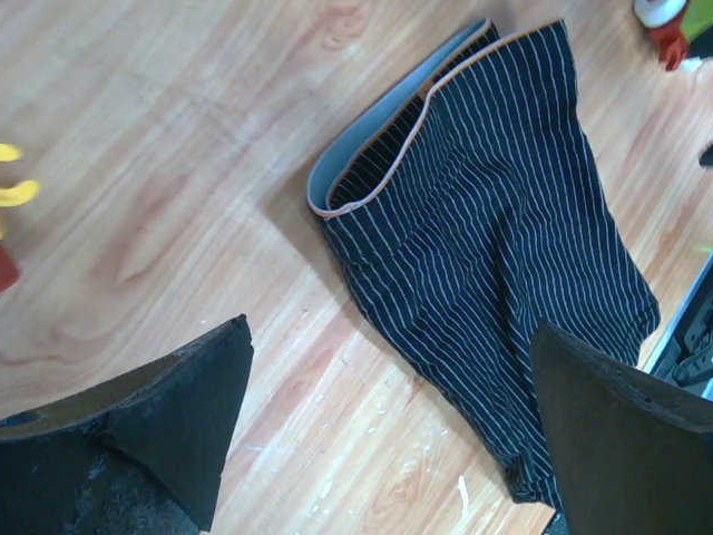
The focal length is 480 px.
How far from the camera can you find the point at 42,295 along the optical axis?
17.6cm

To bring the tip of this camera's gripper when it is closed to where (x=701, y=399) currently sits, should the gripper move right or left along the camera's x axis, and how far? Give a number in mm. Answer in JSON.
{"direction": "right", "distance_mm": 54}

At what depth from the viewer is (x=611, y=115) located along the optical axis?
303 millimetres

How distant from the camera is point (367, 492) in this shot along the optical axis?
0.877 ft

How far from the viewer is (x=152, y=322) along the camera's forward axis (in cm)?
19.6

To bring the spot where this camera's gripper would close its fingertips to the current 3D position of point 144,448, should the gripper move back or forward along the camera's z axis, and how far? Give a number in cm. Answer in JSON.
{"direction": "back", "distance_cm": 6.2}

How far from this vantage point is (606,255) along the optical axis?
29.5 cm

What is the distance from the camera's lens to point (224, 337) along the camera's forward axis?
4.96 inches

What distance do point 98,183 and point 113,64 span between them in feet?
0.135

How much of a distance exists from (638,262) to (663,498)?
0.330 m

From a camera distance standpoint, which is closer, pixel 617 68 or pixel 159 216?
pixel 159 216

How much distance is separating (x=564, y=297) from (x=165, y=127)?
0.240 meters

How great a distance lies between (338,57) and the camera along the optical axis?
209 mm

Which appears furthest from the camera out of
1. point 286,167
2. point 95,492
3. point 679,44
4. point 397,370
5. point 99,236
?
point 679,44

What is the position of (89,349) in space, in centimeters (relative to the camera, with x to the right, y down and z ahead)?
(-9.9, 3.1, 18.7)

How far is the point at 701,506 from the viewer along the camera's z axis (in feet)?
0.206

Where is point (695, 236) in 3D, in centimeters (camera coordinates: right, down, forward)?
(29.1, -2.6, 38.8)

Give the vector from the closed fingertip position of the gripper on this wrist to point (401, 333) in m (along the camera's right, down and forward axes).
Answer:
(0.012, 0.014, 0.086)

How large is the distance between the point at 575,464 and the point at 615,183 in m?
0.269

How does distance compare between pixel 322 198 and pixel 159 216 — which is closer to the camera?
pixel 159 216

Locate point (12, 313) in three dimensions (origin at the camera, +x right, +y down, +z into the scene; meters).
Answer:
(-0.118, 0.016, 0.174)

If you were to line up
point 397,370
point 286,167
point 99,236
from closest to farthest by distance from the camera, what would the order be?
point 99,236, point 286,167, point 397,370

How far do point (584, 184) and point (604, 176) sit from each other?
0.179 feet

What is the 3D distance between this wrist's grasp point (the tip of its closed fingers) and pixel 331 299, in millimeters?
86

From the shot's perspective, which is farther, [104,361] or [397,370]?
[397,370]

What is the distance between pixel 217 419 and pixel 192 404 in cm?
1.8

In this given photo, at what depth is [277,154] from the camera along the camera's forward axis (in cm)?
20.6
